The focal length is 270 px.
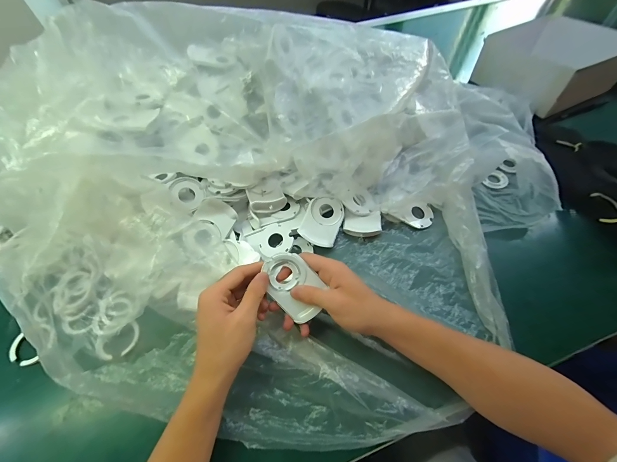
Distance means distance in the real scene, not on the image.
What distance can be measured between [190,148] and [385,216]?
0.332 metres

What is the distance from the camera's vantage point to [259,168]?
14.96 inches

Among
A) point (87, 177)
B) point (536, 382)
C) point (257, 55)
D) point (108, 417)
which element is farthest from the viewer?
point (257, 55)

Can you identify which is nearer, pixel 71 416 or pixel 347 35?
pixel 71 416

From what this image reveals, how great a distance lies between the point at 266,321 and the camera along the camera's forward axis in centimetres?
35.0

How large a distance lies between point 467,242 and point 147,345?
450 millimetres

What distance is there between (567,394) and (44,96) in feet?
2.292

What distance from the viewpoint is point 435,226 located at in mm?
430

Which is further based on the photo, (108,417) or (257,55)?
(257,55)

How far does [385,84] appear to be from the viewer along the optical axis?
1.289ft

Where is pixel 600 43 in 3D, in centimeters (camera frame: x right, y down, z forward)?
(60.3, -38.7, 55.6)

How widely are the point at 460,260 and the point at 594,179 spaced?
26.6 centimetres

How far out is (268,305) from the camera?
31.4 centimetres

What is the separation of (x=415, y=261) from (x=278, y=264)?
0.211m

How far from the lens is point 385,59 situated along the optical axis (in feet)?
1.384

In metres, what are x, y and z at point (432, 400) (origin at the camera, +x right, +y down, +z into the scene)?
(0.142, 0.195, 0.307)

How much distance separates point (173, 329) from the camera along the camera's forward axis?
0.346 metres

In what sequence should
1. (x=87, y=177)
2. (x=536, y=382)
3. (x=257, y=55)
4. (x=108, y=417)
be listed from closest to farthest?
(x=536, y=382) < (x=108, y=417) < (x=87, y=177) < (x=257, y=55)

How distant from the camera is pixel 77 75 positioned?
1.227 ft

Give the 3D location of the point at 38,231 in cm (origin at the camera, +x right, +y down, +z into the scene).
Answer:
(-31.7, 0.0, 31.5)

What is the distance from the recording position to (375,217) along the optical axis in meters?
0.424

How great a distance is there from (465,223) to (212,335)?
0.361 m

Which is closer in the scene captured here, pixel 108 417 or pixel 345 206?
pixel 108 417
